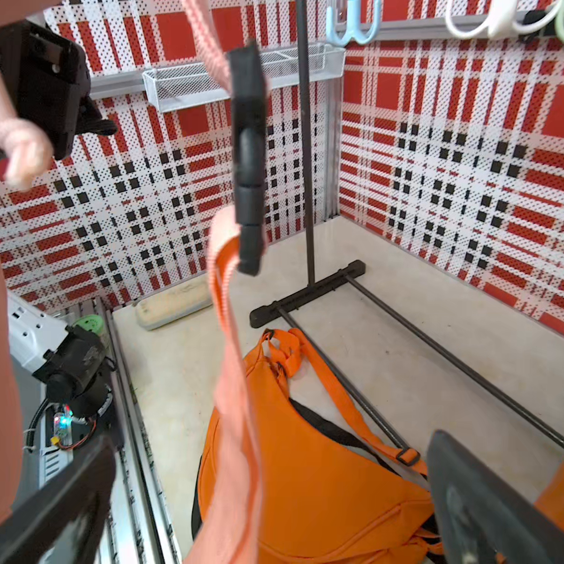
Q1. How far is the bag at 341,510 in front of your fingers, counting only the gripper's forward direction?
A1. about 16.0 centimeters

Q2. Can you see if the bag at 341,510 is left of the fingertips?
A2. no

